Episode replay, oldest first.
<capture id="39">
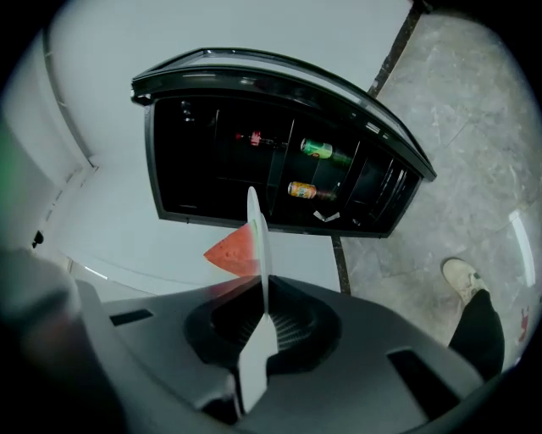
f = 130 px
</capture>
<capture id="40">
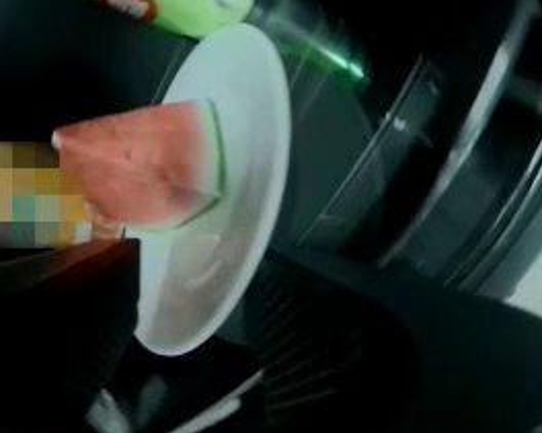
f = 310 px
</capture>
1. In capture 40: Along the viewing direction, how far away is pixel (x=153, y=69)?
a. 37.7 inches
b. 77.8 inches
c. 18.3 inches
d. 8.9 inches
d.
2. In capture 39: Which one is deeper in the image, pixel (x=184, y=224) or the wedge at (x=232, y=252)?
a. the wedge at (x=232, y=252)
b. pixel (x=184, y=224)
b.
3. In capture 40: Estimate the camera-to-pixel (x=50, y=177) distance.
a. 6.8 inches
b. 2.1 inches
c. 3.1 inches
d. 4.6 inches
a.
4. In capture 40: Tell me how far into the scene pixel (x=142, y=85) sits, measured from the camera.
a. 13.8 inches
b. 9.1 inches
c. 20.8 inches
b.
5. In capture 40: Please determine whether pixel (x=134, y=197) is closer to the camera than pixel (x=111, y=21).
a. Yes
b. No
a.
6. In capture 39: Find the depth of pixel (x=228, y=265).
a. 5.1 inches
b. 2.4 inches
a.
